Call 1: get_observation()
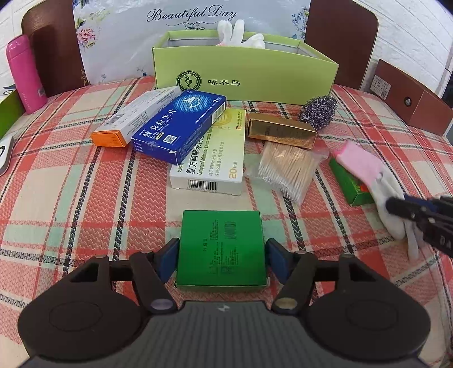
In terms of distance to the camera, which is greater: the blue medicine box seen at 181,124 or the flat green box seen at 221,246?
blue medicine box
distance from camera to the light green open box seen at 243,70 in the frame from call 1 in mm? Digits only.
259
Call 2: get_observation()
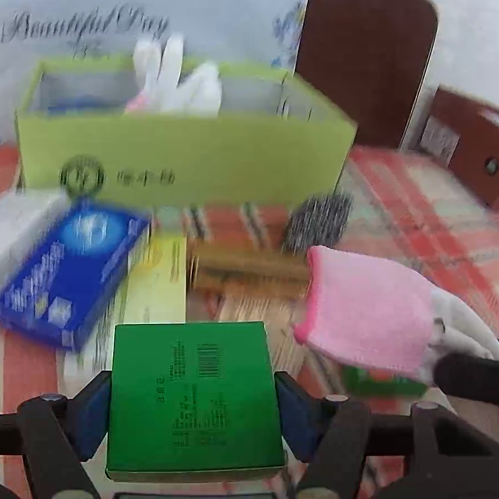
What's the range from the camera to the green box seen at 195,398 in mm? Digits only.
131
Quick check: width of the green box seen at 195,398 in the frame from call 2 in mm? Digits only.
54
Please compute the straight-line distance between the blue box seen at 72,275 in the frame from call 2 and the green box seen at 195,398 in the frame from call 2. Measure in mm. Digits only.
128
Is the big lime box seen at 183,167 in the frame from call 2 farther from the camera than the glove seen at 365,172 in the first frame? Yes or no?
yes
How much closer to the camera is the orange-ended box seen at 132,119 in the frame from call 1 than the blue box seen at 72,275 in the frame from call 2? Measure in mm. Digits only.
33
